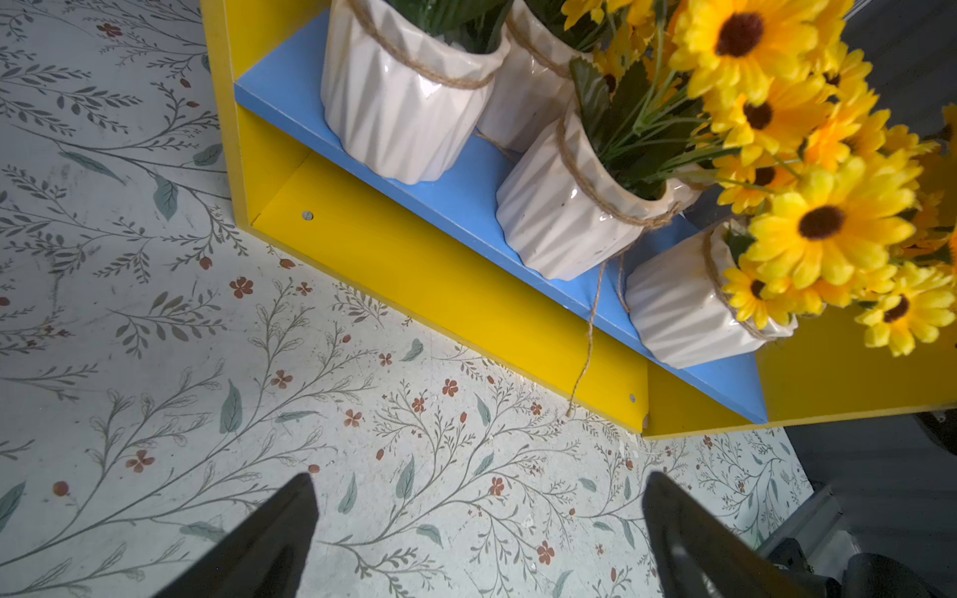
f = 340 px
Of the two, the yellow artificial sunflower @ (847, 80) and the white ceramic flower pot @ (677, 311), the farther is the white ceramic flower pot.
